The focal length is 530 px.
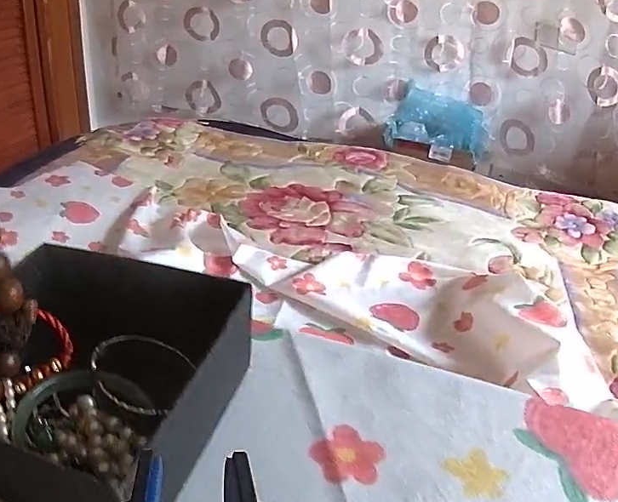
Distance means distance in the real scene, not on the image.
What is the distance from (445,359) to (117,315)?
54.5 cm

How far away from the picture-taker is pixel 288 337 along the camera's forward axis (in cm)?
30.5

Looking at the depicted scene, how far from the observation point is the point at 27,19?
3.581 ft

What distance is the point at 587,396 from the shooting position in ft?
1.77

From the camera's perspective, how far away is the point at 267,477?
21.8 centimetres

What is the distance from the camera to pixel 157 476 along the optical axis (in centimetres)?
9.9

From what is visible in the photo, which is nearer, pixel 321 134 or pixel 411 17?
pixel 411 17

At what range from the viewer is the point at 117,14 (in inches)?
79.03

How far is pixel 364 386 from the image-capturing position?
0.905 feet

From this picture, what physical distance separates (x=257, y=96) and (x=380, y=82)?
501 mm

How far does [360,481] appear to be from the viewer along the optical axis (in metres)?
0.22

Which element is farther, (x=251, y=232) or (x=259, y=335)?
(x=251, y=232)

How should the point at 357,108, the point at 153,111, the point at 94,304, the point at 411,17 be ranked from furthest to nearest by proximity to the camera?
the point at 153,111 > the point at 357,108 > the point at 411,17 > the point at 94,304

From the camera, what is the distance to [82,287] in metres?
0.27

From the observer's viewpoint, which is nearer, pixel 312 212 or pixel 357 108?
pixel 312 212

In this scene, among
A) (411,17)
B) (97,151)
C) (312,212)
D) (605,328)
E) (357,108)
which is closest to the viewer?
(605,328)

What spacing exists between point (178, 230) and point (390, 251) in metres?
0.39

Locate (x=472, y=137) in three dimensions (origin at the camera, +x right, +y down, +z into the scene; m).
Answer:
(0.618, -0.431, 1.861)

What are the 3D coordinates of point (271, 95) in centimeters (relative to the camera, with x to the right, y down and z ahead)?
(-13.2, -63.3, 207.2)

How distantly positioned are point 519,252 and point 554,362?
520 mm

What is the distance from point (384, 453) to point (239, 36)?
200.3cm

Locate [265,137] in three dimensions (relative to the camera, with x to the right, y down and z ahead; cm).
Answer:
(-11.3, -31.7, 143.8)

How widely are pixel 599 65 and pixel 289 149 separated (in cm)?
126.6
